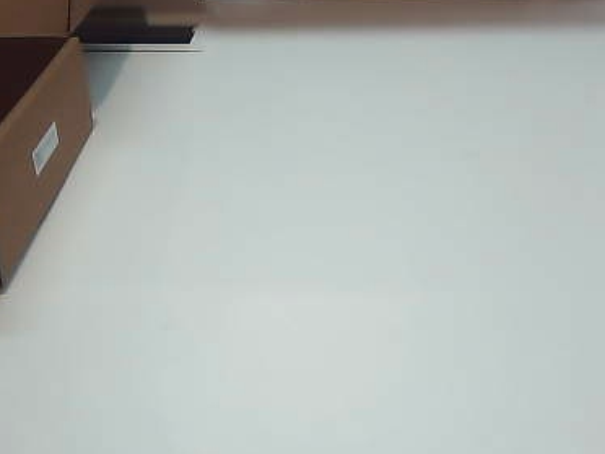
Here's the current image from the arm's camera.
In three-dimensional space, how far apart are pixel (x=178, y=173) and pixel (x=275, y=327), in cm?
My estimate is 15.7 cm.

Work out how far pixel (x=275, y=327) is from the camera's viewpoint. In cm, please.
Estimated at 32.3 cm.

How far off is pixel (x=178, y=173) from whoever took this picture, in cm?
Its depth is about 44.5 cm.

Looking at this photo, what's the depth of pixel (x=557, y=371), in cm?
I'd estimate 29.8 cm.

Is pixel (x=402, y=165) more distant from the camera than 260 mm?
yes

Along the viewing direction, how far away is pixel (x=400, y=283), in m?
That's 0.349 m.

